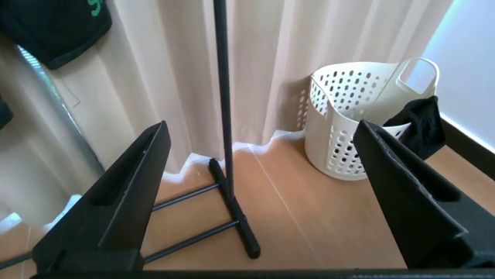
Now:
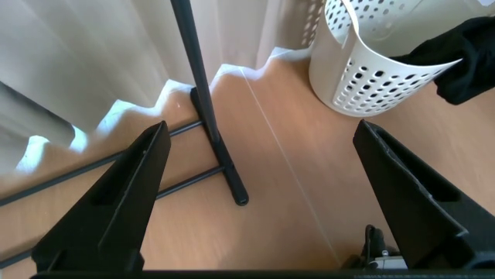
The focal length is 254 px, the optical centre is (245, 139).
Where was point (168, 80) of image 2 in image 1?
[191, 154]
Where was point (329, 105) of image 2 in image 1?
[324, 172]
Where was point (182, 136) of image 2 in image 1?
[201, 196]
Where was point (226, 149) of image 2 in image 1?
[239, 207]
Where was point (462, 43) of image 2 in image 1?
[409, 113]
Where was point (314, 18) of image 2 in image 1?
[304, 106]
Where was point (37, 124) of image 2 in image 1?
[89, 178]
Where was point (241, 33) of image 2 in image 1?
[251, 116]
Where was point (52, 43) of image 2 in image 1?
[121, 115]
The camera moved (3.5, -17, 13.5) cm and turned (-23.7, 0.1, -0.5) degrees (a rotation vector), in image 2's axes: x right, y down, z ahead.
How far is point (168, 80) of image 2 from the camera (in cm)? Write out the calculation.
Same point in image 1: (191, 154)
Lens distortion: small
Corrected for the turn = (191, 154) rotated by (23.7, -0.1, 0.5) degrees = (187, 44)
Disparity in y = 44 - 80 = -36 px
Pixels from centre = 44 - 139 = -95 px
Depth = (focal length * move down - pixels from centre * move ahead) / disparity = (254 * (-17) - (-95) * 13.5) / (-36) = (-4318 - (-1282.5)) / (-36) = -3035.5 / (-36) = 84.3 cm
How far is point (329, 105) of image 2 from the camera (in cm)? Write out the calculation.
Same point in image 1: (324, 172)
Lens distortion: small
Corrected for the turn = (324, 172) rotated by (23.7, -0.1, 0.5) degrees = (326, 65)
Disparity in y = 65 - 105 = -40 px
Pixels from centre = 65 - 139 = -74 px
Depth = (focal length * move down - pixels from centre * move ahead) / disparity = (254 * (-17) - (-74) * 13.5) / (-40) = (-4318 - (-999)) / (-40) = -3319 / (-40) = 83.0 cm
